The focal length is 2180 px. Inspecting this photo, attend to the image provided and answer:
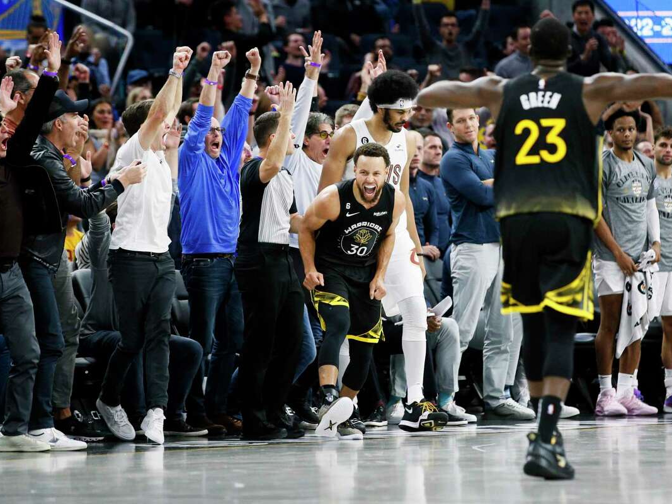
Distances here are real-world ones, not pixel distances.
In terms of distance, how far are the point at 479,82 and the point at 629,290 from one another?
7.48 meters

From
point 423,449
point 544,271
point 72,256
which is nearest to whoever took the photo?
point 544,271

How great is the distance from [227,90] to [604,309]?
8717 mm

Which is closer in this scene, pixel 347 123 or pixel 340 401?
pixel 340 401

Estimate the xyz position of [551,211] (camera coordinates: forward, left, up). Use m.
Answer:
(9.99, -0.99, 0.19)

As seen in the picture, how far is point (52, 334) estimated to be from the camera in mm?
13014

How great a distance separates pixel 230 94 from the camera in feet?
83.2

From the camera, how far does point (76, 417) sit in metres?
14.6

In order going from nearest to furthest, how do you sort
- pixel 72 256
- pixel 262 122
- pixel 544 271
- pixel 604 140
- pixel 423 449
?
pixel 544 271 < pixel 423 449 < pixel 262 122 < pixel 72 256 < pixel 604 140

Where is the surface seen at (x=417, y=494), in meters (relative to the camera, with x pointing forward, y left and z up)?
(8.61, -0.32, -0.96)

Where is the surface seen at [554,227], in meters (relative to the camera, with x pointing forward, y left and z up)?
(9.96, -1.00, 0.11)

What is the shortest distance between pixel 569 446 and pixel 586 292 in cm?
245

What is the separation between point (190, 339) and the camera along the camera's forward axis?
14.8 m

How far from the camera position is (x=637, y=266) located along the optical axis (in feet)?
58.0

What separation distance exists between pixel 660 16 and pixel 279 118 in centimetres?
1641

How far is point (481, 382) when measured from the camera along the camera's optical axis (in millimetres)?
18829

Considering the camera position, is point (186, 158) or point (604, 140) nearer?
point (186, 158)

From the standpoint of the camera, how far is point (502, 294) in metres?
10.4

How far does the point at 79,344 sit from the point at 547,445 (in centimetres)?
594

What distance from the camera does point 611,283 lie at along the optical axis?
17.7m

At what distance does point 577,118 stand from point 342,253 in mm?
4099

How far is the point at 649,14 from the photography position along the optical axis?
99.7ft

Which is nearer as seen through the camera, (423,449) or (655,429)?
(423,449)
